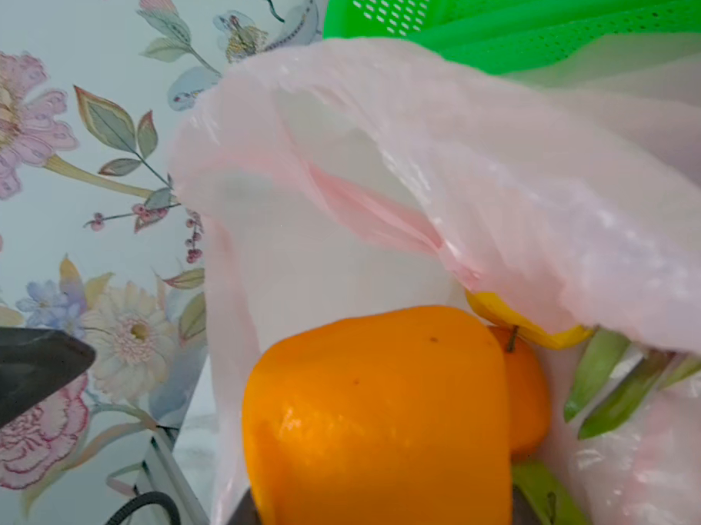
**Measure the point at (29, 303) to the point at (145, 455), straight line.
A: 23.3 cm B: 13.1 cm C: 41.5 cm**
A

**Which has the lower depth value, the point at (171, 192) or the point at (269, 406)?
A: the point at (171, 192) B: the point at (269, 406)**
B

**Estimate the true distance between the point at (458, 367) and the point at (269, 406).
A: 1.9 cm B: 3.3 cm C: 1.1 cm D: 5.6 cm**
B

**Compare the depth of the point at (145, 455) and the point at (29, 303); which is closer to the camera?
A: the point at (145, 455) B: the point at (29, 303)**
B

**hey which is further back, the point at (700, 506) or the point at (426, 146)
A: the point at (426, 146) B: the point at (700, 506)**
B

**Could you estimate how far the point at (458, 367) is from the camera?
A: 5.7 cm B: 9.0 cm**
B

